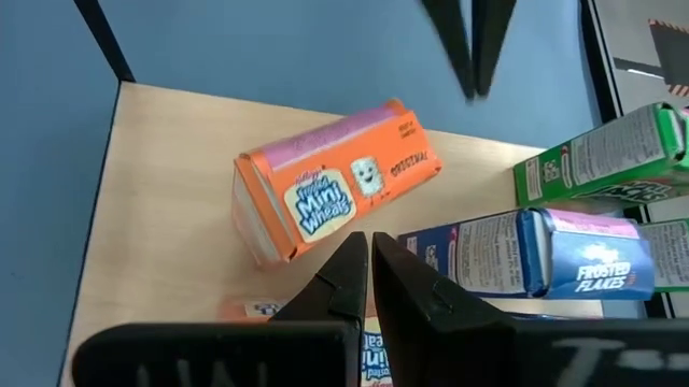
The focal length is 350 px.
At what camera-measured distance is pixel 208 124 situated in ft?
0.796

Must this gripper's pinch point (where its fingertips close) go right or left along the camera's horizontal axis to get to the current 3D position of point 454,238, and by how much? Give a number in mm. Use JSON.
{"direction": "right", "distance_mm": 52}

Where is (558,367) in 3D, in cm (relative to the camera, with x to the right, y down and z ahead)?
(2.2, 1.8, 3.6)

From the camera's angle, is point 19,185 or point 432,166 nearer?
point 432,166

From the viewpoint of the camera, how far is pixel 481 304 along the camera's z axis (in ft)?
0.211

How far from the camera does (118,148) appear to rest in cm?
22.1

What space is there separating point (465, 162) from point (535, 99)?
18.3 centimetres

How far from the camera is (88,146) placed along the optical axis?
254mm

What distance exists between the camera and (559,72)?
437mm

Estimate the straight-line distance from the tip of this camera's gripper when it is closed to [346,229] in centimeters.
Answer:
14.5

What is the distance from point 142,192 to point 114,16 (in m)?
0.170

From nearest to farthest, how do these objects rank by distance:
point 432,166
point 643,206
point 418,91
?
point 432,166
point 418,91
point 643,206

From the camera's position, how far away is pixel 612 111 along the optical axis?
42.7 centimetres

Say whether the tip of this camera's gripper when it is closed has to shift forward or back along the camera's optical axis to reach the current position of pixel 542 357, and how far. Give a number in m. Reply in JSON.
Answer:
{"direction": "back", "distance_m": 0.074}

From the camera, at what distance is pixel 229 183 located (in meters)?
0.238

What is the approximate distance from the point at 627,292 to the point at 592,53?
42.4 centimetres

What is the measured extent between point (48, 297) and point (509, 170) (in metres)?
0.361

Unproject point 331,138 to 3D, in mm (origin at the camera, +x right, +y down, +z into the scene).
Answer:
(-4, -19, 125)

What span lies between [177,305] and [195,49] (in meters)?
0.212

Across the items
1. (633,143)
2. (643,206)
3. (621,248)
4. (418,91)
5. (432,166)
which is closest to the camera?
(432,166)

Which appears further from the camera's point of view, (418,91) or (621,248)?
(418,91)

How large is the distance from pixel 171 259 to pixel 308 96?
0.182m

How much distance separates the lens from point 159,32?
29.4cm

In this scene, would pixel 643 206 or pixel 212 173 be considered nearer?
pixel 212 173

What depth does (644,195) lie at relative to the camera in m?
0.250

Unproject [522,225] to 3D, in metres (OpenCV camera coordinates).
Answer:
(0.078, 0.014, 0.153)

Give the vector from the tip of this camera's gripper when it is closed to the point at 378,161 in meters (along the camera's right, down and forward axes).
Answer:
(0.002, -0.030, 0.020)
